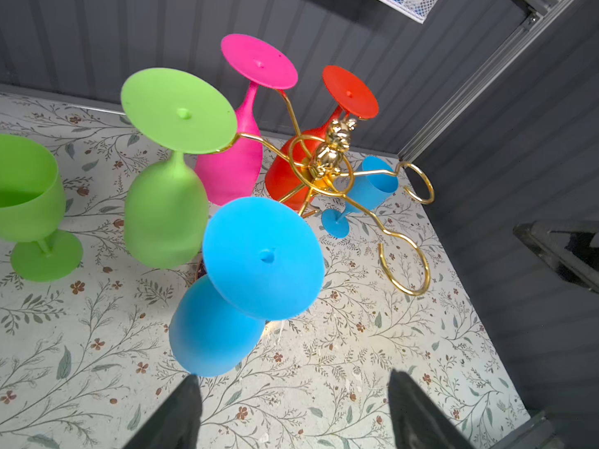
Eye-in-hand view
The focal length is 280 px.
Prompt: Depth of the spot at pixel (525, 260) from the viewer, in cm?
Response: Roughly 67.1 centimetres.

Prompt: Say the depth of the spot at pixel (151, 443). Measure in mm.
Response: 63 millimetres or so.

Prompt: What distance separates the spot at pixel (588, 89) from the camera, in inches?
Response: Roughly 23.1 inches.

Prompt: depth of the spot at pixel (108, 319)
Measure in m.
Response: I'd estimate 0.367 metres.

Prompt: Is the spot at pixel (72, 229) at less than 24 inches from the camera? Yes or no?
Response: yes

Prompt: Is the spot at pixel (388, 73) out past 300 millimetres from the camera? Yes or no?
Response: yes

